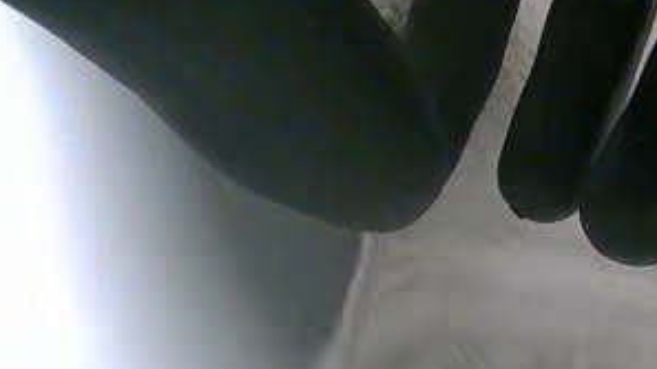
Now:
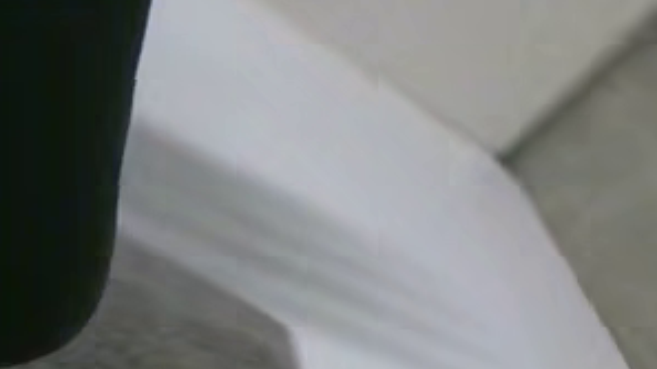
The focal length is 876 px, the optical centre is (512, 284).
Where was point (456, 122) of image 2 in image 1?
out of view
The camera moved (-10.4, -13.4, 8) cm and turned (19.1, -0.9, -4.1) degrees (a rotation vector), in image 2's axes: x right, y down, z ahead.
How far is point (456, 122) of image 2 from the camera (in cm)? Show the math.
In image 1: out of view, so can't triangulate
Depth by eye ≈ 86.4 cm
